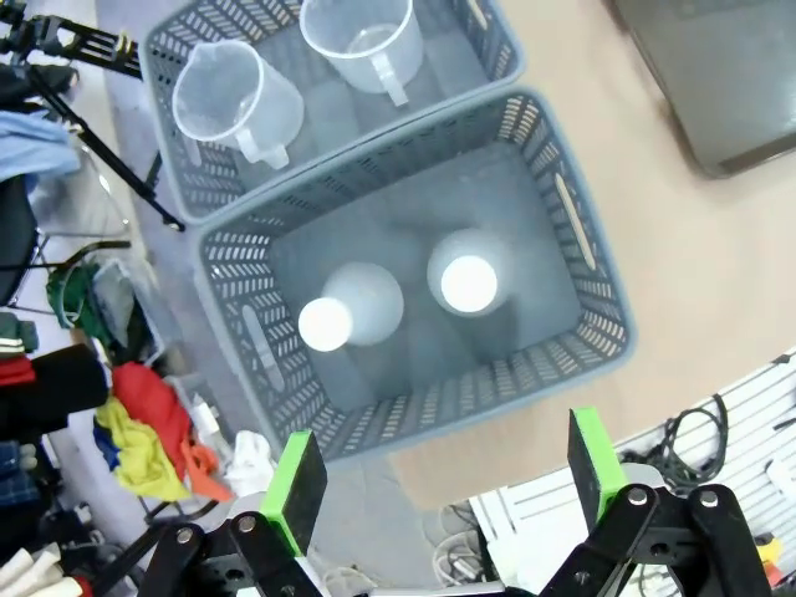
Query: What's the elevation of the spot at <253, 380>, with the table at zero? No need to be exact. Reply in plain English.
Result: Its height is 12 centimeters.
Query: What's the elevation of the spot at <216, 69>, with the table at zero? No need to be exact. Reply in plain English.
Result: Its height is 10 centimeters.
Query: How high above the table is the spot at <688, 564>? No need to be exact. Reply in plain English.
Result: Its height is 38 centimeters.
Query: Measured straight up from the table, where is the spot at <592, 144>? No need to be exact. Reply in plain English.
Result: It's 0 centimeters up.
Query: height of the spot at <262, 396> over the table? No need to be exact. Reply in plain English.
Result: Its height is 12 centimeters.
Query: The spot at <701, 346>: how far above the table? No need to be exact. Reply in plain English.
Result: It's 0 centimeters up.
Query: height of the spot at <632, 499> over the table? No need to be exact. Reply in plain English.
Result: Its height is 37 centimeters.
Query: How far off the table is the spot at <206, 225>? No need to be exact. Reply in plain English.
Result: Its height is 13 centimeters.
